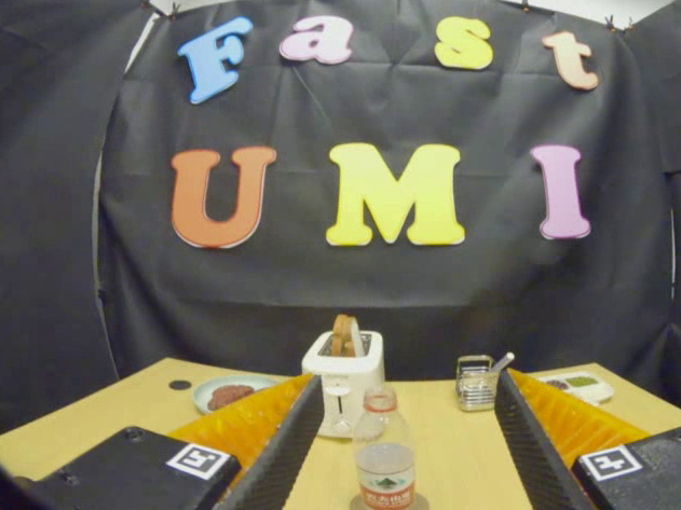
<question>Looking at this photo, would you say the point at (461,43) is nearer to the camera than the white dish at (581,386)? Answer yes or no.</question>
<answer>no</answer>
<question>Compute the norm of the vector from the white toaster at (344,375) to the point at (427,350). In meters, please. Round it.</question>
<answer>0.39 meters</answer>
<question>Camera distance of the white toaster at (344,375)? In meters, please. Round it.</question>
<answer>0.48 meters</answer>
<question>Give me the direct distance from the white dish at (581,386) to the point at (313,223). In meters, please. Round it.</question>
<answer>0.74 meters</answer>
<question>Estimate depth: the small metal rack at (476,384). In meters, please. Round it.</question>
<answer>0.56 meters</answer>
